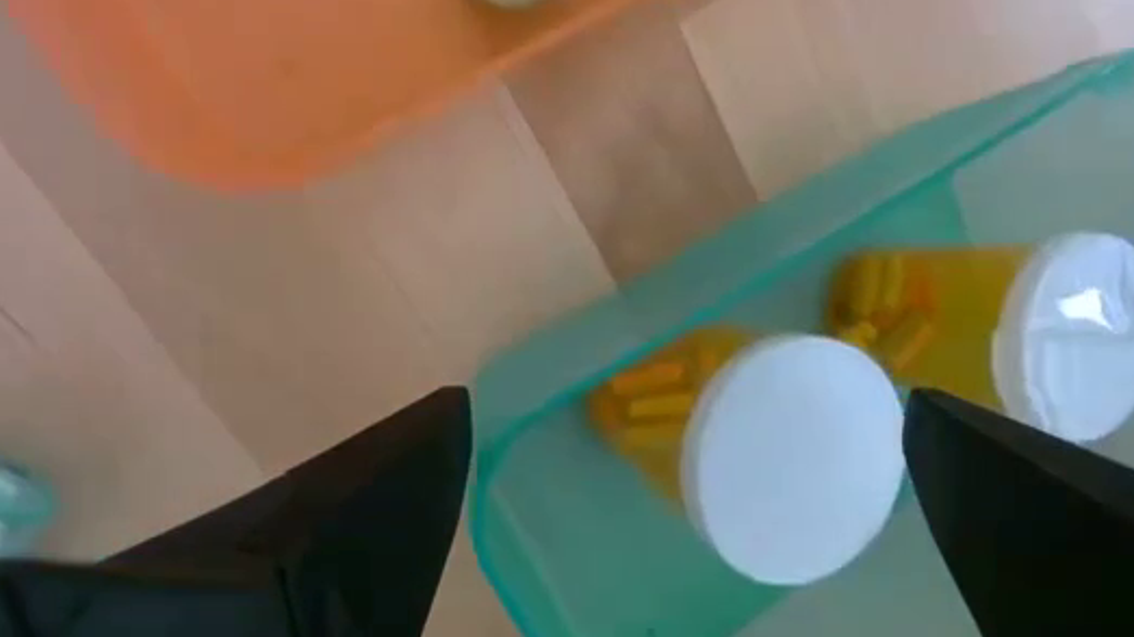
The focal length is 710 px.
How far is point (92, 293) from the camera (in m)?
0.140
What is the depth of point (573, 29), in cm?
17.5
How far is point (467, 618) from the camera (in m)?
0.176
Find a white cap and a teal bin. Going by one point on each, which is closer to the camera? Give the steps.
White cap: pixel (792, 473), depth ≈ 12.9 cm
Teal bin: pixel (1080, 154), depth ≈ 25.2 cm
Compare the depths: 12.9 < 25.2
Answer: white cap
